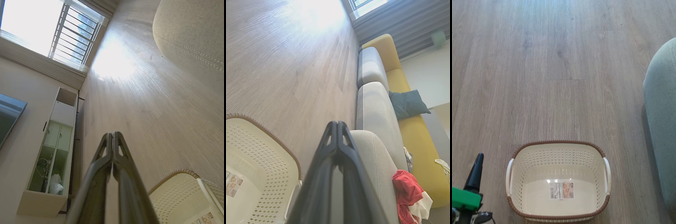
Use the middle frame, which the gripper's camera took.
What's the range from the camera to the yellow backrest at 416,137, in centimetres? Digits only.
168.6
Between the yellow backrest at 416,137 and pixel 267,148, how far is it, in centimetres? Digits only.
164.4
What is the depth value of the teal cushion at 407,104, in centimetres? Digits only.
193.4
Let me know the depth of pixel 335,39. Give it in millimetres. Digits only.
1826
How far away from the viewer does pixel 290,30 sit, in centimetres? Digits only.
98.1
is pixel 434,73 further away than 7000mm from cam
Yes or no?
no
